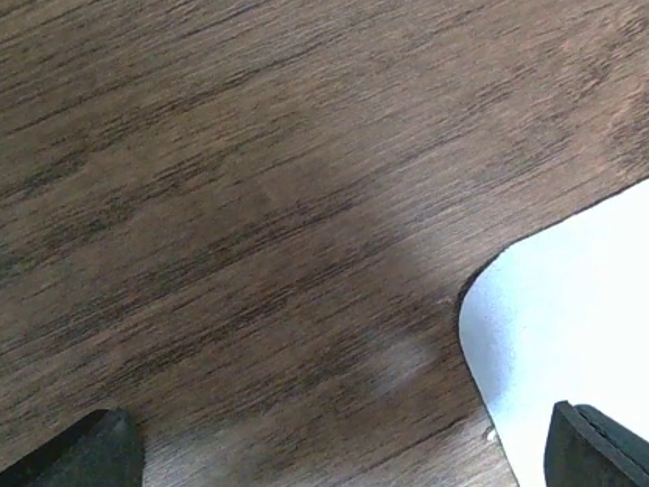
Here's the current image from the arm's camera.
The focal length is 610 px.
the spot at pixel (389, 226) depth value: 10.2 centimetres
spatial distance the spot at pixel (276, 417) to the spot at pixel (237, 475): 1.2 centimetres
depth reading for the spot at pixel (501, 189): 10.4 centimetres
